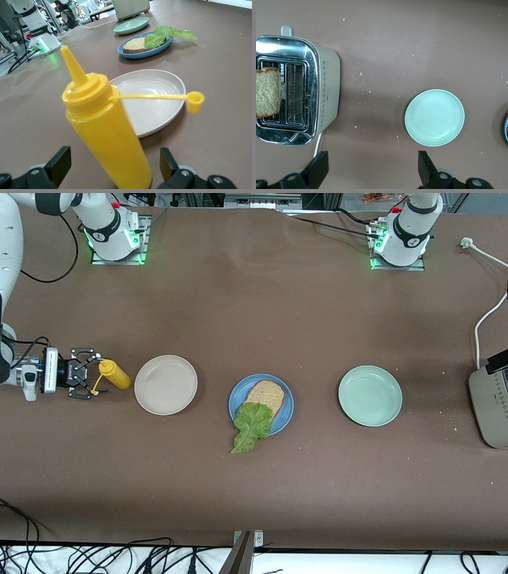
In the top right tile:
Query: Along the gripper's forward direction, how far do the fingertips have left to the toaster located at column 295, row 88, in mm? Reply in plain English.
Result: The axial distance from the jaws to the toaster located at column 295, row 88 is 198 millimetres.
Query: Which way is the toaster located at column 295, row 88 from the fingertips, left or right, and how far, in mm? Reply in plain English.
Result: In the left-right direction, the toaster located at column 295, row 88 is displaced from the claw by 195 millimetres left.
Query: by how far is the toaster located at column 295, row 88 above or below the gripper axis in the wrist cam image
I need it in mm. Reply in plain English.
Result: The gripper's vertical error to the toaster located at column 295, row 88, expressed in its own frame, is 63 millimetres up.
